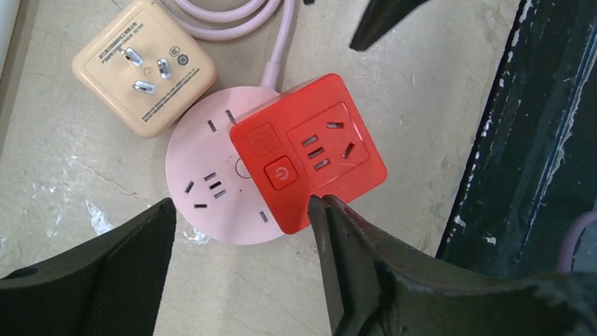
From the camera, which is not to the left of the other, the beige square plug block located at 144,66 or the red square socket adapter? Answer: the red square socket adapter
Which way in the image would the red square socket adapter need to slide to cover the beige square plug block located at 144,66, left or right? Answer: left
